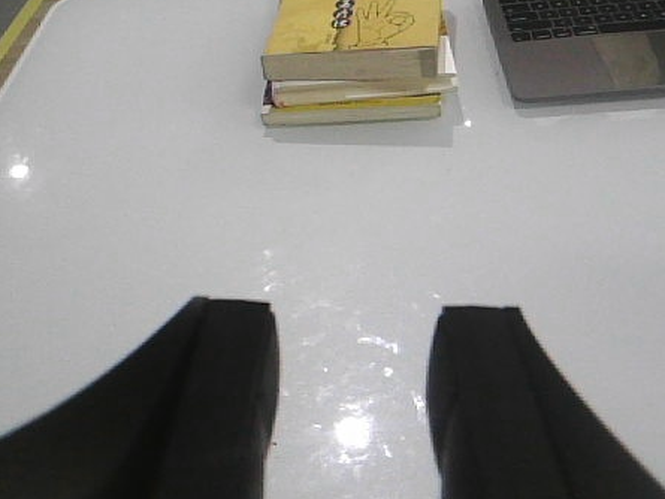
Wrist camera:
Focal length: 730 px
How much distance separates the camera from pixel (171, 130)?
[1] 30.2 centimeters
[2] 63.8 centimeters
[2] 63.8 centimeters
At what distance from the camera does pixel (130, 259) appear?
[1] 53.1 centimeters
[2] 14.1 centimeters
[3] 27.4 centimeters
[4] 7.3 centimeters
[1] 53.1 centimeters
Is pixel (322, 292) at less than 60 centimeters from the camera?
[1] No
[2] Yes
[2] Yes
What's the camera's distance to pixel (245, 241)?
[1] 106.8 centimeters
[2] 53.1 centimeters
[2] 53.1 centimeters
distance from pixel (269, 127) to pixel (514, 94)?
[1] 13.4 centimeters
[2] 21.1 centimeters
[2] 21.1 centimeters
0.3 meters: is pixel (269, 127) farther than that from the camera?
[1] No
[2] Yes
[2] Yes
